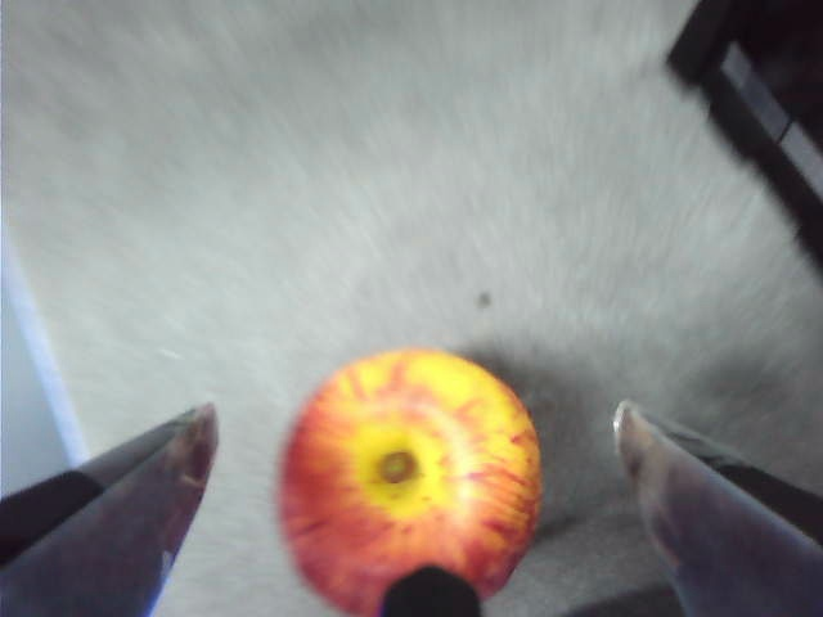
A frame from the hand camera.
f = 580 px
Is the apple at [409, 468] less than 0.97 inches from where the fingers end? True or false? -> True.
